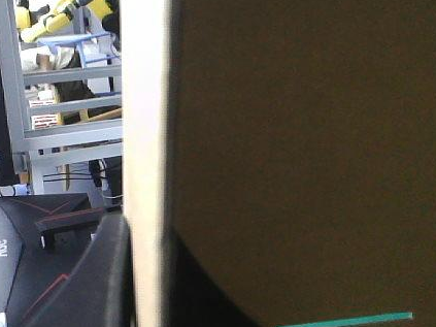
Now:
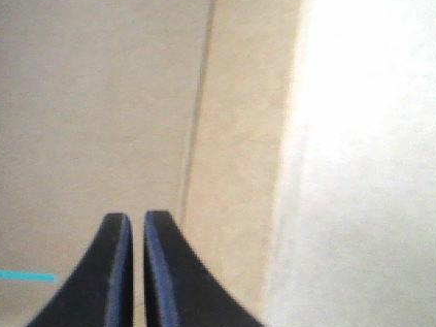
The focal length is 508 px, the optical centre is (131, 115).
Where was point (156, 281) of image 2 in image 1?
on the gripper
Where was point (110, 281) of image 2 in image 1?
on the gripper
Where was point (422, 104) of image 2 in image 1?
out of view
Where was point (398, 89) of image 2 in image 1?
out of view
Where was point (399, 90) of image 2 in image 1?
out of view
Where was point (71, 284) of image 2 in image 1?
on the gripper
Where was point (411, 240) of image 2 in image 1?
out of view
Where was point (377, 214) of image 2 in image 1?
out of view
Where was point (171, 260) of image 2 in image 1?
on the gripper
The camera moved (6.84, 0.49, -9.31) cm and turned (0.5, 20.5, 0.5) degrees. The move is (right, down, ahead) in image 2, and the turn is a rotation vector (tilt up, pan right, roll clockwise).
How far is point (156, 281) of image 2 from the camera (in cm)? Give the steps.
Same point in image 1: it moves with the camera, so can't triangulate
Estimated depth: about 8.7 cm
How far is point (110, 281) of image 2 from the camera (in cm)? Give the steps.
Same point in image 1: it moves with the camera, so can't triangulate
Estimated depth: about 8.6 cm
